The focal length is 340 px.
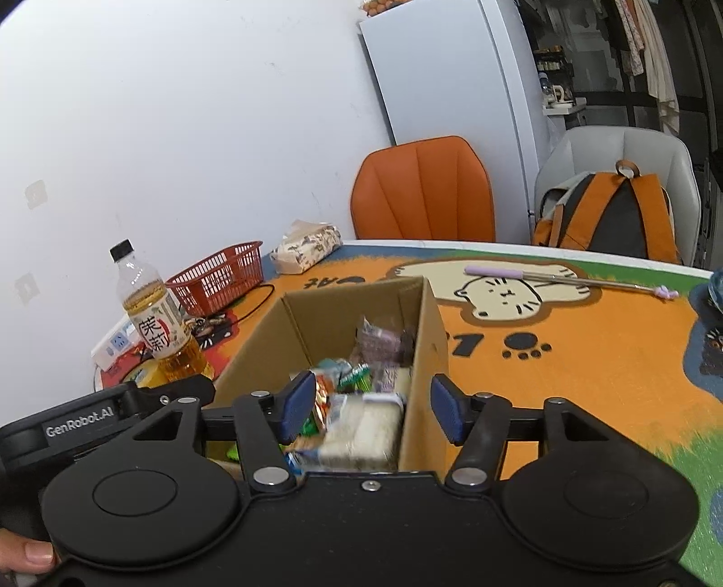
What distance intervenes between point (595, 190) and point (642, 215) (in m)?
0.138

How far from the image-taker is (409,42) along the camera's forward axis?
92.1cm

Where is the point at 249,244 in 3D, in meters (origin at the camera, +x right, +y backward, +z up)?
(-0.277, -0.730, 0.122)

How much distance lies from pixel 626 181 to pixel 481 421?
2.632 feet

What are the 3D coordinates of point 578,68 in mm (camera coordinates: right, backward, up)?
(1836, -2033, 2028)

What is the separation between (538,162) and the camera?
94.0 cm

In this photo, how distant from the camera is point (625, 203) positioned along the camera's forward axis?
56.3 cm

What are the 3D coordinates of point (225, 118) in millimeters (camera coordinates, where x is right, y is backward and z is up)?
(-392, -756, 486)

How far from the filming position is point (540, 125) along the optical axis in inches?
39.43

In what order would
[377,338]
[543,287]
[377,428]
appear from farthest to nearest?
[543,287], [377,338], [377,428]

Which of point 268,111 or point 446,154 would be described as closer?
point 268,111

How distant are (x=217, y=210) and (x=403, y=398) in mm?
768

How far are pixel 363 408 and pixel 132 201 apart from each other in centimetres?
74.5

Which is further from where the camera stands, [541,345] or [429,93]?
[429,93]

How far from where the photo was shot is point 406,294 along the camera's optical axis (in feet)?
1.015

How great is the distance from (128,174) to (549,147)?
138.5 cm

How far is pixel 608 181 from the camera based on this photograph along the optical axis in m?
0.609

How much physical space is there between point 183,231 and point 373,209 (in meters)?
0.623

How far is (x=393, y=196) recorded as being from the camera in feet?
3.681

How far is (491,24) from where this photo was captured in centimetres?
73.9

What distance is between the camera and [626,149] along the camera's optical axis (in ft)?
2.007

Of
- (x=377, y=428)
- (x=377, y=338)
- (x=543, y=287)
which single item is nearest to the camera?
(x=377, y=428)

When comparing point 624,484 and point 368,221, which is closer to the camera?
point 624,484
